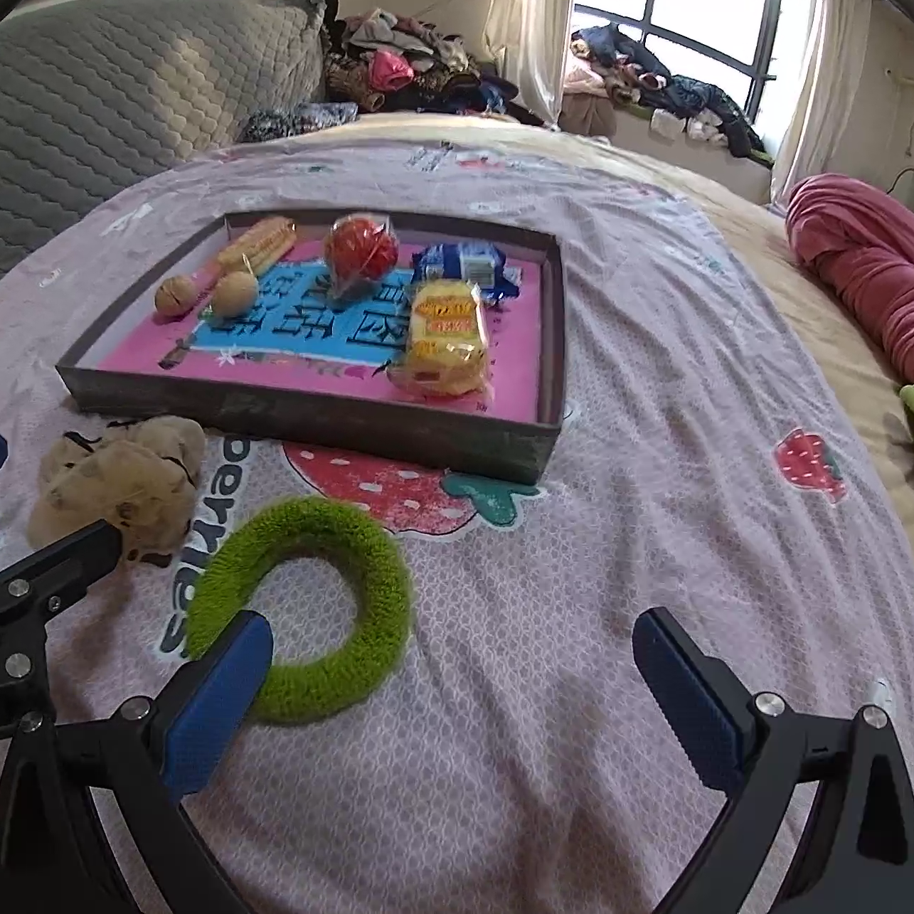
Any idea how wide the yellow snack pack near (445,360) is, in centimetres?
3.9 centimetres
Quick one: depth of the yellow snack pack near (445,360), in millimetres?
200 millimetres
